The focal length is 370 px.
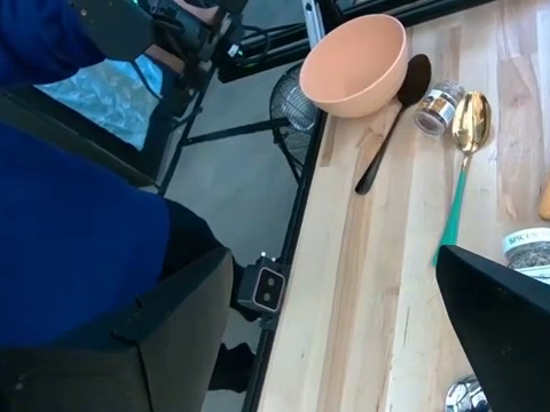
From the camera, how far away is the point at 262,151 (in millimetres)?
1984

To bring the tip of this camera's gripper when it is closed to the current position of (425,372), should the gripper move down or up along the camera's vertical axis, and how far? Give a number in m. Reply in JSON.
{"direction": "down", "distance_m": 0.133}

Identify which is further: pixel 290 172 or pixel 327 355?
pixel 290 172

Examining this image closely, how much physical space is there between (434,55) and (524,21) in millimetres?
110

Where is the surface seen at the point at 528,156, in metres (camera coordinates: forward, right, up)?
(0.355, 0.258, 0.051)

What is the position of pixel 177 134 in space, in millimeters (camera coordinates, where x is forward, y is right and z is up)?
(2625, -665, 493)

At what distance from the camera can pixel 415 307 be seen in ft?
1.17

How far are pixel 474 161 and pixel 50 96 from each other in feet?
6.95

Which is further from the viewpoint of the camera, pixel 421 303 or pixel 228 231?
pixel 228 231

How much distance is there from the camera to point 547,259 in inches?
10.75

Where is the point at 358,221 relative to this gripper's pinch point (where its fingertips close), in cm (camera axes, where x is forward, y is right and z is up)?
(33.2, 8.0, -0.1)

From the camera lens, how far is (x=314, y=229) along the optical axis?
47.3 cm

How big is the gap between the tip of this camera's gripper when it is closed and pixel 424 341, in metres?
0.28

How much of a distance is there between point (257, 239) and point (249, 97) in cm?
103.0

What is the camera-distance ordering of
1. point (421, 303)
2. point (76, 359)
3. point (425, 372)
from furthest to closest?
point (421, 303), point (425, 372), point (76, 359)

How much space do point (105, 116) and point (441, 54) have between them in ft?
6.89

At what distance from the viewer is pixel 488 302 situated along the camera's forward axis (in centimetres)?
7.8

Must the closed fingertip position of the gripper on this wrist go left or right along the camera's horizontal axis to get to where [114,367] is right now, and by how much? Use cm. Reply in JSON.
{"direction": "left", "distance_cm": 4.3}

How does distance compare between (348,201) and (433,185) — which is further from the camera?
(348,201)

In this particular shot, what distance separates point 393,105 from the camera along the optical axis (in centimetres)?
48.8

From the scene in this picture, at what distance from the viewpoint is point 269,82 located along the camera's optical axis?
2.27 metres

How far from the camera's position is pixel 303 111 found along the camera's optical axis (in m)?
1.24

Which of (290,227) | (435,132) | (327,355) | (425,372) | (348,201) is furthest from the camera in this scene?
(290,227)

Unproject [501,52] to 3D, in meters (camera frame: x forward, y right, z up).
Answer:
(0.430, 0.278, 0.189)

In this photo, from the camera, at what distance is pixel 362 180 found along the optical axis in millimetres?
462

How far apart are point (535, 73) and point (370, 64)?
0.20 metres

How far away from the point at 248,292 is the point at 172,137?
7.765ft
